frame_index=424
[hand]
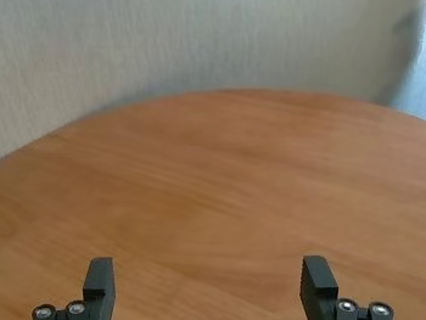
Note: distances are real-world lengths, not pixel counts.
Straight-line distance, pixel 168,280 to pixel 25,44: 12.0 inches.
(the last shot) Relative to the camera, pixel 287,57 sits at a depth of 34.6 inches.
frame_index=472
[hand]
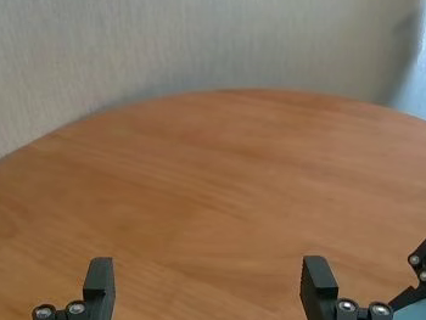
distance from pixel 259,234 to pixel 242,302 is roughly 2.8 inches
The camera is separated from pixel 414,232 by 15.7 inches.
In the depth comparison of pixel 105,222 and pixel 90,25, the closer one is pixel 105,222.
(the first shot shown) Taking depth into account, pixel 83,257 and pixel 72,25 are 10.9 inches apart.
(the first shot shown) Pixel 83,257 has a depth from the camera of 15.8 inches.
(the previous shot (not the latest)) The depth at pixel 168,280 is 14.8 inches.
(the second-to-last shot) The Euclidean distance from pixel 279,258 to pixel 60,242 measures 7.5 inches.
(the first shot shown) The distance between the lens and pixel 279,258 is 15.2 inches.
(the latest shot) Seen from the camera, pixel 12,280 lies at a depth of 15.2 inches.
